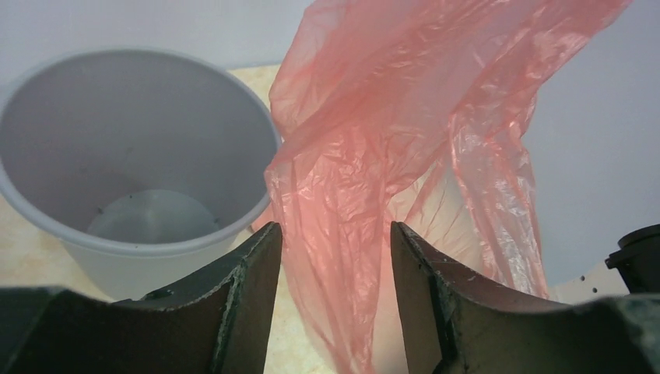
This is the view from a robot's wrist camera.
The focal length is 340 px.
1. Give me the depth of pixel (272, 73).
Approx. 33.3 inches
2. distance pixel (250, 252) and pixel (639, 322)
Approx. 3.7 inches
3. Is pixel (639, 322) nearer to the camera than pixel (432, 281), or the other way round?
Pixel (639, 322)
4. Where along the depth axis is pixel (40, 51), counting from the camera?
Approx. 21.2 inches
